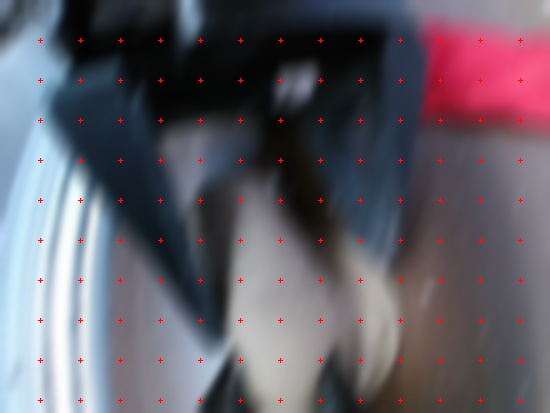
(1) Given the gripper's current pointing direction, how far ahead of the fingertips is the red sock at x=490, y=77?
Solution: 8.6 cm
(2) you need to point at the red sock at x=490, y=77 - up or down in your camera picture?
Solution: up
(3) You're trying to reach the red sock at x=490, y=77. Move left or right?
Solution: right
